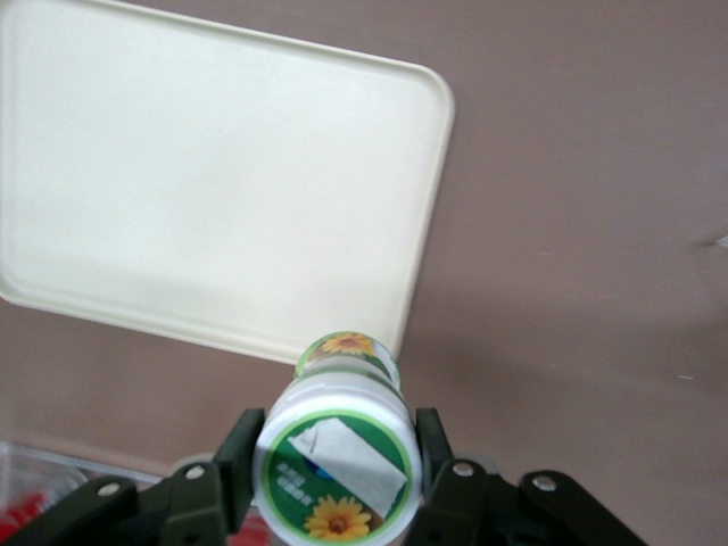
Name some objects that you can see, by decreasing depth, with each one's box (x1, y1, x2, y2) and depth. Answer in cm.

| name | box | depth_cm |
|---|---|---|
| clear plastic container | [0, 441, 284, 546] | 44.4 |
| white tray | [0, 0, 454, 363] | 37.7 |

